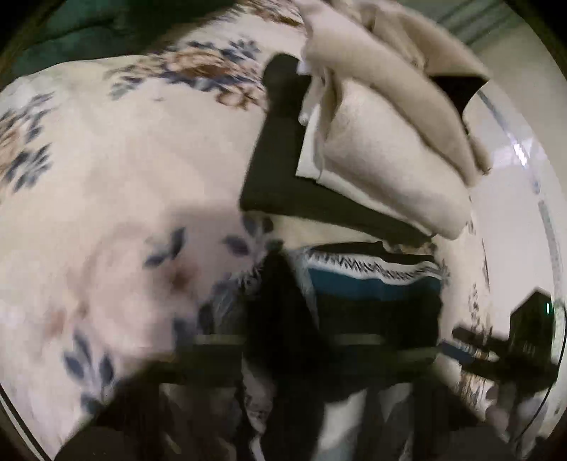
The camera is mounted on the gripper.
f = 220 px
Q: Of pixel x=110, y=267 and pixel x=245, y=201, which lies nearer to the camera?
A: Pixel x=110, y=267
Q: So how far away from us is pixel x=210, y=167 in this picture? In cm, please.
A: 17.6 cm
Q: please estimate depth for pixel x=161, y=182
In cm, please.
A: 15.3 cm
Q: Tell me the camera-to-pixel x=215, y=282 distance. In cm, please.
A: 15.3 cm
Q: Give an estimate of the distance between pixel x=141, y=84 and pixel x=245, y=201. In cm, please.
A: 19.5 cm
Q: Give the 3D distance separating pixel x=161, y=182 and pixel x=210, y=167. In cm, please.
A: 4.6 cm
